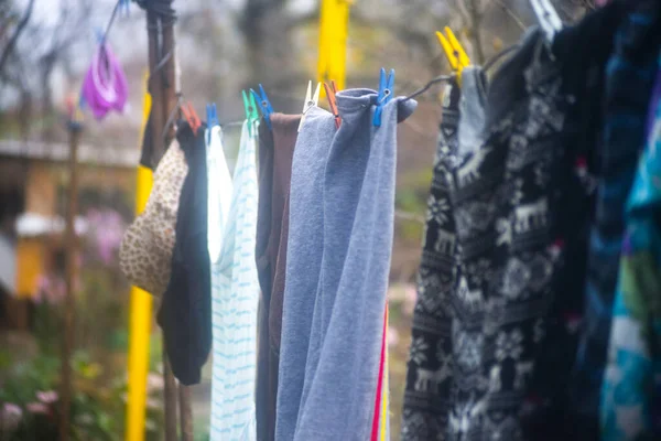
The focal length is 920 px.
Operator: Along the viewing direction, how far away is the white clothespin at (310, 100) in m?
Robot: 1.32 m
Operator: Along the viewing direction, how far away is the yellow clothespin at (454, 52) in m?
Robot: 1.13 m
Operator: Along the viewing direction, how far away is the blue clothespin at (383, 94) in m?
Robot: 1.16 m
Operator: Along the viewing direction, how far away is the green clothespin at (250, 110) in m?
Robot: 1.43 m
